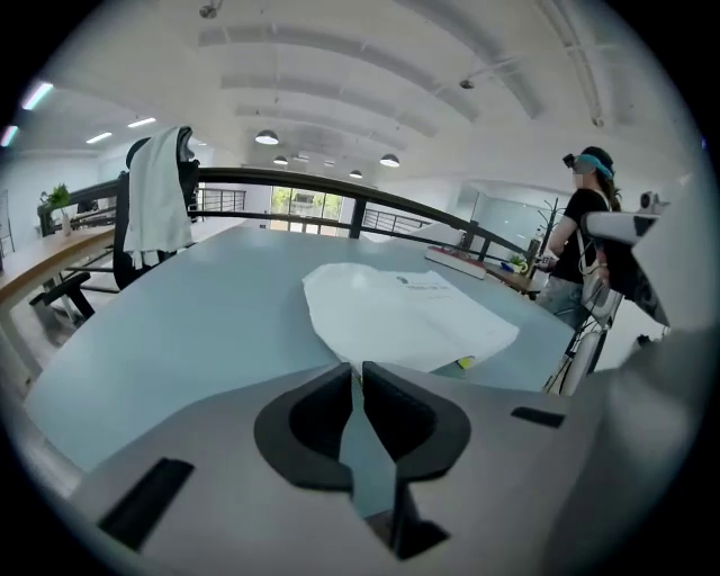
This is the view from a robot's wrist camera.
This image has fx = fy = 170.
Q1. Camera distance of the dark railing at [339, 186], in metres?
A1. 0.824 m

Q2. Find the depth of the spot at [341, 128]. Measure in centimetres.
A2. 408.7 cm

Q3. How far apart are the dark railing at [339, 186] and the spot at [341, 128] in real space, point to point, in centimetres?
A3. 534.6 cm

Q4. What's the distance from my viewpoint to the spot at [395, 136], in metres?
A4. 4.203 m

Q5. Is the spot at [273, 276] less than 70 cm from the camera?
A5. yes

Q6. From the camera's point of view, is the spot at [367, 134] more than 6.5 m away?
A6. no

